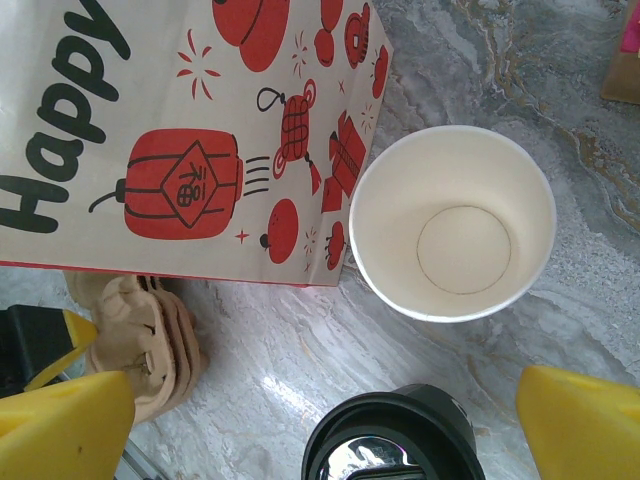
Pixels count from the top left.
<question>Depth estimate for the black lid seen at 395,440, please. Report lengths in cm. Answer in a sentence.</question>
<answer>I'd say 17.1 centimetres.</answer>
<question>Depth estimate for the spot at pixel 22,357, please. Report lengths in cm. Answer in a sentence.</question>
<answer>I'd say 29.2 centimetres.</answer>
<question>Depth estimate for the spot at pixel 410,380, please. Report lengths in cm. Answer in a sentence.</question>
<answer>I'd say 29.0 centimetres.</answer>
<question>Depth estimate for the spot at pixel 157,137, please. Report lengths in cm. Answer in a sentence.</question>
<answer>I'd say 13.2 centimetres.</answer>
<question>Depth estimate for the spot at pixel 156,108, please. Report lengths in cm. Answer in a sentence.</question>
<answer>I'd say 12.9 centimetres.</answer>
